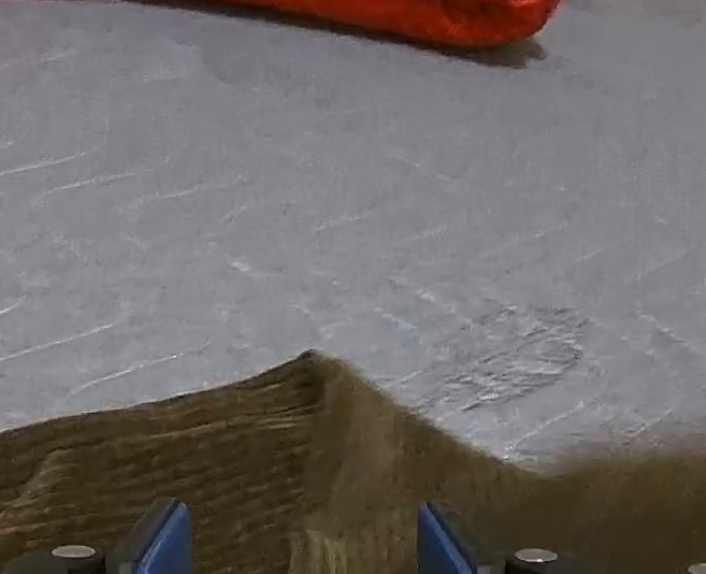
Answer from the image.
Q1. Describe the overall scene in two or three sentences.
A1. A pale grey, wrinkled surface fills most of the view, with a brown, ribbed-looking fabric lying across the bottom. Part of a bright red-orange object shows at the top edge. Two blue-faced gripper fingers are visible at the bottom.

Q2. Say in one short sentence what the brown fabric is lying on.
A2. The brown fabric is on the pale grey, wrinkled surface.

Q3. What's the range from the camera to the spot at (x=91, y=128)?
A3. 0.541 m

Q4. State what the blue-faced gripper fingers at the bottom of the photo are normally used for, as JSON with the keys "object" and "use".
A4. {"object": "gripper fingers", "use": "grasping and holding objects"}

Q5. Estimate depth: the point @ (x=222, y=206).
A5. 0.499 m

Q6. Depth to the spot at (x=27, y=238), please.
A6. 0.441 m

